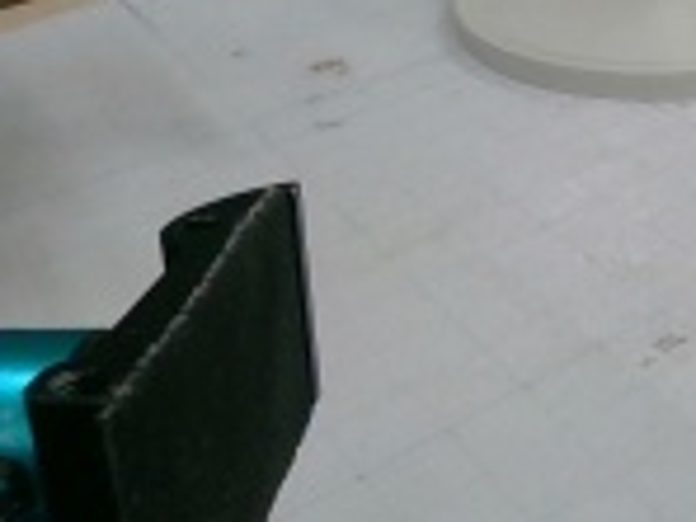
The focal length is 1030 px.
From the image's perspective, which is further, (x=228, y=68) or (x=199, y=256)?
(x=228, y=68)

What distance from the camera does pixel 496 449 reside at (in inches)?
10.05

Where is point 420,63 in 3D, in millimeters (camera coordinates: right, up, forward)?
(32, 87, 448)

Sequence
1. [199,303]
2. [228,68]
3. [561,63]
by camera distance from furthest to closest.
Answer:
[228,68] > [561,63] > [199,303]

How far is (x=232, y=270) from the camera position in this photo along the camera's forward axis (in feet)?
0.287

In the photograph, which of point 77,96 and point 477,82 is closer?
point 477,82

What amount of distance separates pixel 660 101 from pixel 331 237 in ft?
0.457

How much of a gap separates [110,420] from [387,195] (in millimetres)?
297

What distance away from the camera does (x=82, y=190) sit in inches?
16.08

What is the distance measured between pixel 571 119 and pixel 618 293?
0.109 meters

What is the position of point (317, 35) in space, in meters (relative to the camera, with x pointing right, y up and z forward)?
(-0.013, 0.108, 0.495)

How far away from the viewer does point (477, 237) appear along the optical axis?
0.330 meters

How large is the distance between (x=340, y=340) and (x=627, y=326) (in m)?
0.082

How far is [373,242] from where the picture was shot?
341 millimetres

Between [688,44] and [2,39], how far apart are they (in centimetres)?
35.4

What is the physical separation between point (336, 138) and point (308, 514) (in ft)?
0.610

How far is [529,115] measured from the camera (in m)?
0.390

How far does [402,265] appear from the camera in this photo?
32.6cm

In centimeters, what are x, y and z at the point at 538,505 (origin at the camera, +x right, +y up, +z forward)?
(4.5, -5.7, 23.8)

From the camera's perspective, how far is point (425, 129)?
0.396 meters

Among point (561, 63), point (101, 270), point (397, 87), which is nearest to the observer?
point (101, 270)

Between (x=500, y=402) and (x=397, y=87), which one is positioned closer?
(x=500, y=402)

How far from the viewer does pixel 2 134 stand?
464 millimetres
